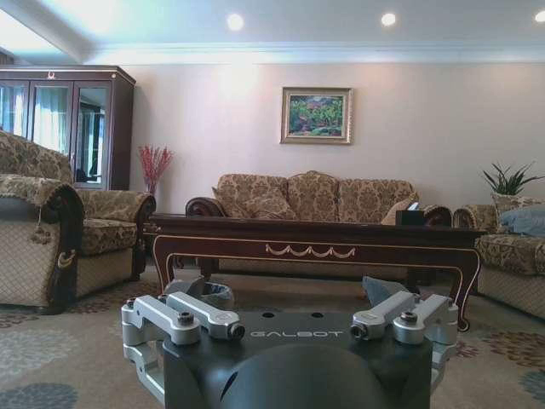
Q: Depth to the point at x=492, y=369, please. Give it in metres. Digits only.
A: 1.225
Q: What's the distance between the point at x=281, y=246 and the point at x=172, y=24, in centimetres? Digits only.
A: 305.5
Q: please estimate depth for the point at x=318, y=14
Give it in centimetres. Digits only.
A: 328.3
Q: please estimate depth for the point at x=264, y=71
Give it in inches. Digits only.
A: 152.5
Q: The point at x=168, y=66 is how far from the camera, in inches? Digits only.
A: 157.1
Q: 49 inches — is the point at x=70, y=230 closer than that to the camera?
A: no
